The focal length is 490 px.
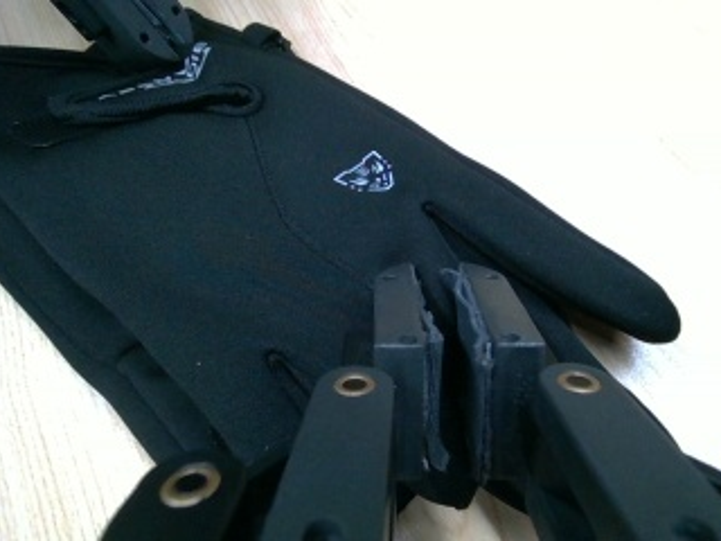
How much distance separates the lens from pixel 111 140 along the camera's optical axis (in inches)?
5.61

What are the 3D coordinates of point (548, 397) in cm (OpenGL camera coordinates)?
(2.5, -1.7, -6.4)

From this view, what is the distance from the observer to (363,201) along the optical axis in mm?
119

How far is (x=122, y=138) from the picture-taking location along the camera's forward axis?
143 millimetres

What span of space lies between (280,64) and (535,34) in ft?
0.29

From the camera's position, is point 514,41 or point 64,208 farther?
point 514,41

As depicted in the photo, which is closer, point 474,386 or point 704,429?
point 474,386

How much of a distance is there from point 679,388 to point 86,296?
5.74 inches

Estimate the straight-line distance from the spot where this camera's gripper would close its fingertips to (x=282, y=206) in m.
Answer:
0.04

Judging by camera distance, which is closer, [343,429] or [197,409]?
[343,429]

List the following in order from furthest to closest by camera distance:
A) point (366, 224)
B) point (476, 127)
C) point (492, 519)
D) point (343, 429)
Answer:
1. point (476, 127)
2. point (366, 224)
3. point (492, 519)
4. point (343, 429)

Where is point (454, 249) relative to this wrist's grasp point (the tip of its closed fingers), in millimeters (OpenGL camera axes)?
(5, 13, 0)

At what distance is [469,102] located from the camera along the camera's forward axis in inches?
6.21

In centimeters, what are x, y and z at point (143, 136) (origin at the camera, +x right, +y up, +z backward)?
(-6.1, 3.8, -14.2)

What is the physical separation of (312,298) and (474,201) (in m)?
0.04

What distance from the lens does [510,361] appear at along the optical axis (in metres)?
0.07

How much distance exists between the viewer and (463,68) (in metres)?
0.16

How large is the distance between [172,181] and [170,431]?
0.06 metres

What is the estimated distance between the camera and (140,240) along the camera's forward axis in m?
0.12

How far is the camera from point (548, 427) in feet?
0.20

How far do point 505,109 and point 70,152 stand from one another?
0.427 ft

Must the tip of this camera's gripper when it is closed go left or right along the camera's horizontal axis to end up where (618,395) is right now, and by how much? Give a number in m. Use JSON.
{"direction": "right", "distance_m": 0.018}

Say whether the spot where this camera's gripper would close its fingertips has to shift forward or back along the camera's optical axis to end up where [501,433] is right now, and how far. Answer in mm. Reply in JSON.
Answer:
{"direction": "back", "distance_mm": 33}

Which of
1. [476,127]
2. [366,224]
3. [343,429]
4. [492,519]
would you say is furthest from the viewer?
[476,127]

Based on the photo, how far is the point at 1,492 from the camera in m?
0.13

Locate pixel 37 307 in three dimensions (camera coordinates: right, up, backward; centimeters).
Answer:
(-8.3, -1.0, -13.2)

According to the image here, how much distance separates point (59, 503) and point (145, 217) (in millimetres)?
74
